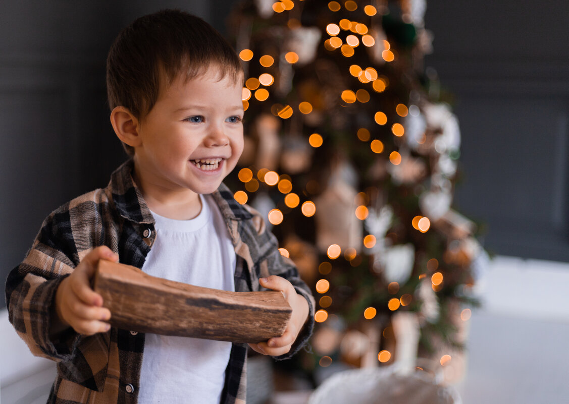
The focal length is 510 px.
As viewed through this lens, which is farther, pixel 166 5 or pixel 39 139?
pixel 166 5

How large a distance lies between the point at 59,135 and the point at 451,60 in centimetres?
201

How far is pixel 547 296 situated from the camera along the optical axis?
8.84 ft

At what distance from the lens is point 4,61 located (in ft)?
4.48

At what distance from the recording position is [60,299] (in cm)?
62

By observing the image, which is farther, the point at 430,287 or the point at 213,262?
the point at 430,287

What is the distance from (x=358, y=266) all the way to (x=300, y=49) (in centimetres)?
74

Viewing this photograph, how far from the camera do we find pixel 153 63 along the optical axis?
0.72 metres

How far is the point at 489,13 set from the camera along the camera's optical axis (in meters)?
2.59

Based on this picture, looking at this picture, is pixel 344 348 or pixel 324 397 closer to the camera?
pixel 324 397

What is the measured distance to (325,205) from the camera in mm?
1679

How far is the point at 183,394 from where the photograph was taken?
2.55 feet

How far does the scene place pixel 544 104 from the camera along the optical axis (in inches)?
101

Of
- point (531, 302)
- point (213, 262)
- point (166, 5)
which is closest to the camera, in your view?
point (213, 262)

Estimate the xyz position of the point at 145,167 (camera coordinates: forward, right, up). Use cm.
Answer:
(79, -22, 5)

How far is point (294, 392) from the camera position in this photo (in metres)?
1.84

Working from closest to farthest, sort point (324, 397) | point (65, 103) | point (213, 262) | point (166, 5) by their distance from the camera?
1. point (213, 262)
2. point (324, 397)
3. point (65, 103)
4. point (166, 5)

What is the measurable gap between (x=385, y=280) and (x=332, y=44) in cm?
83

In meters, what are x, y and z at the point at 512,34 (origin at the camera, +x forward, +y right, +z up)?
(2.56, 1.15, 0.84)

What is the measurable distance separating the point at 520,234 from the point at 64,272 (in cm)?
253

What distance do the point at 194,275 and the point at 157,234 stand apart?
0.28 feet

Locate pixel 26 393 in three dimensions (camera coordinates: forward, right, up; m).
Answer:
(1.34, -0.68, -0.50)

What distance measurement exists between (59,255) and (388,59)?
1.32m
